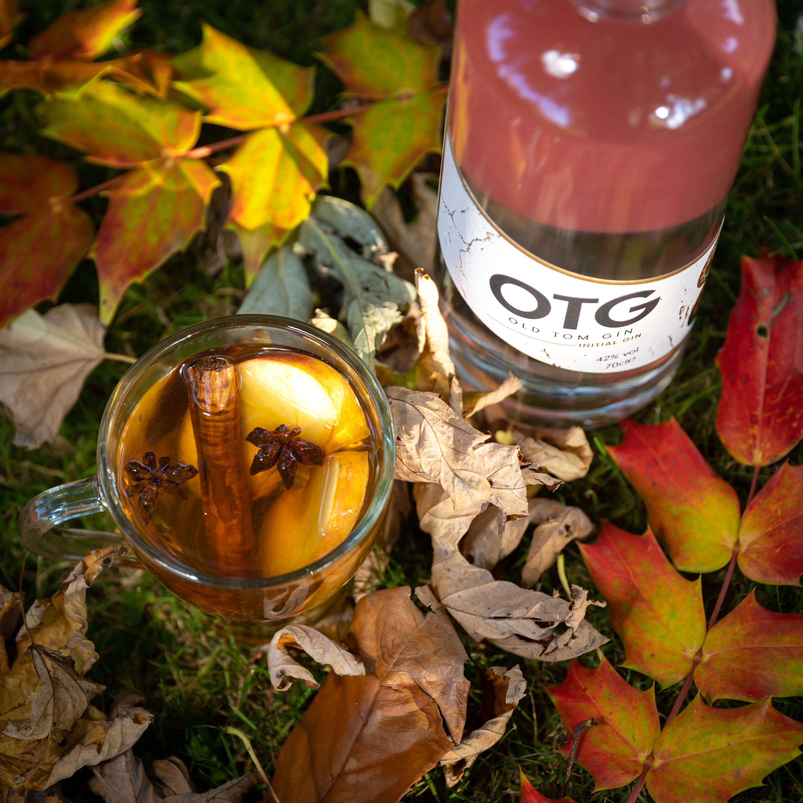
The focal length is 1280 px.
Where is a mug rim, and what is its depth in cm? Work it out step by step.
Position in the image: (234, 323)
Edge pixels: (100, 473), (391, 430)
Size in pixels = √((391 − 100)² + (473 − 430)²) = 294 px
Actual size ≈ 8.8 cm
Distance = focal length × actual size / size in pixels = 1280 × 8.8 / 294 = 38.3 cm
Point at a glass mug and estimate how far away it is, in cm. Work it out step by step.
Position in the image: (160, 562)
Edge pixels: (22, 539), (392, 430)
Size in pixels = √((392 − 22)² + (539 − 430)²) = 386 px
Actual size ≈ 11.7 cm
Distance = focal length × actual size / size in pixels = 1280 × 11.7 / 386 = 38.8 cm
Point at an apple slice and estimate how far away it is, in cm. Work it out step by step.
Position in the image: (299, 400)
Edge pixels: (237, 369), (367, 426)
Size in pixels = √((367 − 237)² + (426 − 369)²) = 142 px
Actual size ≈ 4.5 cm
Distance = focal length × actual size / size in pixels = 1280 × 4.5 / 142 = 40.6 cm
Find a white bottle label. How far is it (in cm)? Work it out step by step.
Position in the image: (560, 295)
Edge pixels: (440, 242), (678, 343)
Size in pixels = √((678 − 440)² + (343 − 242)²) = 259 px
Actual size ≈ 8.1 cm
Distance = focal length × actual size / size in pixels = 1280 × 8.1 / 259 = 40.0 cm
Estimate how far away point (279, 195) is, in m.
0.467
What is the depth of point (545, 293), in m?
0.394
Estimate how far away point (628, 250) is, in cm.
38.4
